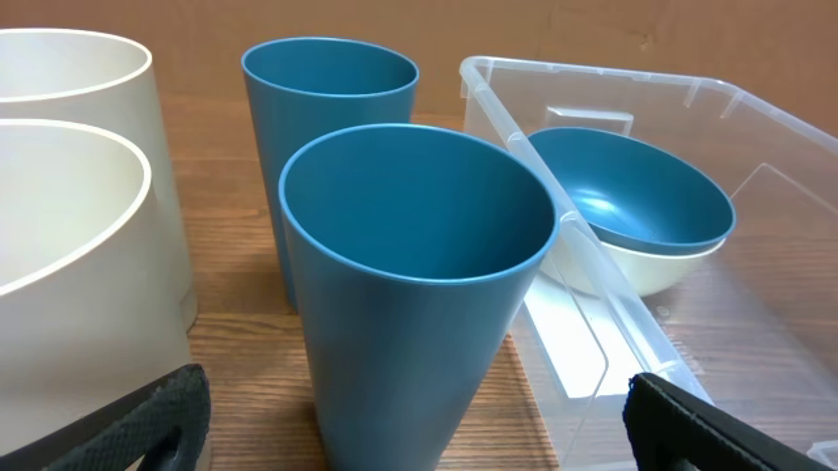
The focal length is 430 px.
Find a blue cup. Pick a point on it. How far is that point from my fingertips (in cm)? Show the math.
Where the fingertips would meet: pixel (416, 387), depth ≈ 9.5 cm
Blue cup: pixel (420, 215), depth ≈ 19.9 cm
Ahead = object depth - fingertip depth = 19.9 - 9.5 = 10.4 cm
Right of the fingertips ≈ 0.1 cm
Down from the fingertips ≈ -4.4 cm
Distance = sqrt(ahead^2 + right^2 + down^2) = sqrt(10.4^2 + 0.1^2 + (-4.4)^2) = 11.3 cm
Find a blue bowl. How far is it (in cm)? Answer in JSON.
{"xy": [652, 204], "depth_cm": 37.3}
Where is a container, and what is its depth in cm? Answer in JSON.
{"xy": [735, 334], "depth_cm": 33.4}
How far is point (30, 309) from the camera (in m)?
0.091
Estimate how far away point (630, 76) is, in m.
0.396
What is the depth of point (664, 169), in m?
0.369
